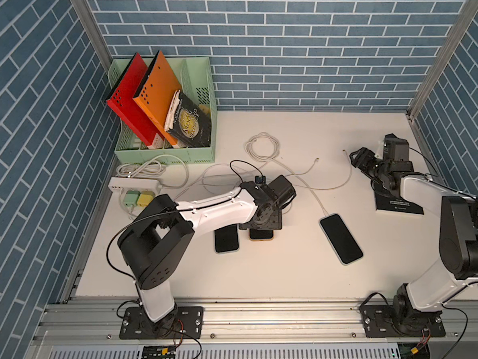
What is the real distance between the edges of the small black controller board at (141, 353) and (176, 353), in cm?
8.8
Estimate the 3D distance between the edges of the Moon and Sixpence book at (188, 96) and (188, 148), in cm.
17.8
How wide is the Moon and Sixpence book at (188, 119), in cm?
18.9
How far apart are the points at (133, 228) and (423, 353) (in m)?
0.75
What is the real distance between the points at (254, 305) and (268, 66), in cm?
77.5
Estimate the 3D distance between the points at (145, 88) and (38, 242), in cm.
48.1
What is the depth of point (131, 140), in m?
1.12
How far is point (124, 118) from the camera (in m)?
0.91
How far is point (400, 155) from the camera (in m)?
0.76
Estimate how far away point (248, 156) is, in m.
1.09
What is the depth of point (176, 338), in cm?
72.5
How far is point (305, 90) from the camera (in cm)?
118.1
